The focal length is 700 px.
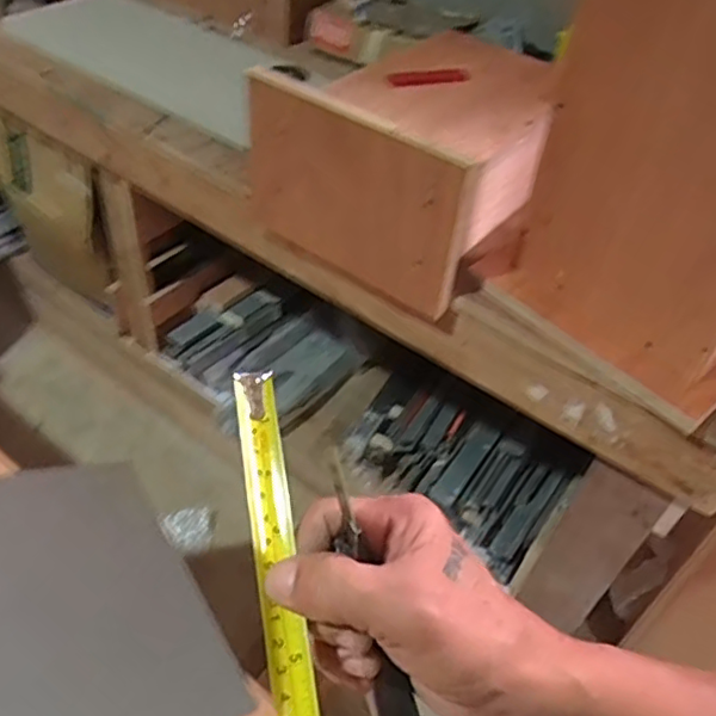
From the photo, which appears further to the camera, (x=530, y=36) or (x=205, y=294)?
(x=205, y=294)

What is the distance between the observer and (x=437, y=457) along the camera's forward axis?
134.6 centimetres

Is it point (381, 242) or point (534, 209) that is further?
point (381, 242)

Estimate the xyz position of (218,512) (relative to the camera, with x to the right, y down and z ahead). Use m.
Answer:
(-0.300, 0.334, 1.515)

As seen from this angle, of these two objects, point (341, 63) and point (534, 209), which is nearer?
point (534, 209)

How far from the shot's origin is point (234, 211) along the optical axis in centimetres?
102.6

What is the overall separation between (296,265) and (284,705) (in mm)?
790

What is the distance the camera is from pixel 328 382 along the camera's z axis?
1389 millimetres

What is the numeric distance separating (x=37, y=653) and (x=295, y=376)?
68.6 cm

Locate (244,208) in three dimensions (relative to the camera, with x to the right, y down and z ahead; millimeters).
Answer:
(-164, -216, 1009)

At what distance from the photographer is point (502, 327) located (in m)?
0.840

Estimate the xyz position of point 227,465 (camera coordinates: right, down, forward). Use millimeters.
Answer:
(-276, 228, 1481)

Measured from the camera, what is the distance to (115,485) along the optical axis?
1.026m

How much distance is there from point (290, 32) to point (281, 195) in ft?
1.781

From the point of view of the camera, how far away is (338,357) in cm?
143.3

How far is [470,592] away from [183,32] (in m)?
1.221

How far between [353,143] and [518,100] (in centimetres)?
24.0

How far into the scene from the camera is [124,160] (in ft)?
3.807

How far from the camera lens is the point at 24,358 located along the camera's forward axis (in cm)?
177.1

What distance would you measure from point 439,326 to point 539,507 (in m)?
0.497

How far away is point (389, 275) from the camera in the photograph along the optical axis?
902mm

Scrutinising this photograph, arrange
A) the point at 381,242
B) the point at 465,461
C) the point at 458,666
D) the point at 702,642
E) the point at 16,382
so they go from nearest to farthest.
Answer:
the point at 458,666
the point at 381,242
the point at 702,642
the point at 465,461
the point at 16,382

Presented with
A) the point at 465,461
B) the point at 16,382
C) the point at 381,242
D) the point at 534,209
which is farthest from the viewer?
the point at 16,382
